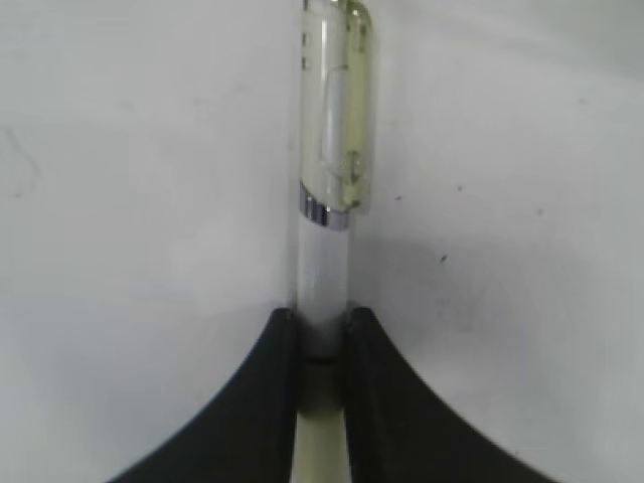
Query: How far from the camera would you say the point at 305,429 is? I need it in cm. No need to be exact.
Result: 12 cm
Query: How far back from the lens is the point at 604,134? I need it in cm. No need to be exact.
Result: 11 cm
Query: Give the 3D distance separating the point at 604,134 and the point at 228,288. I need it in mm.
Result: 90 mm
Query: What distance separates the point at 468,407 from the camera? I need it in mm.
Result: 120 mm
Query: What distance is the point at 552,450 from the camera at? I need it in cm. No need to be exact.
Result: 12 cm
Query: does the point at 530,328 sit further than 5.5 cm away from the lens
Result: yes
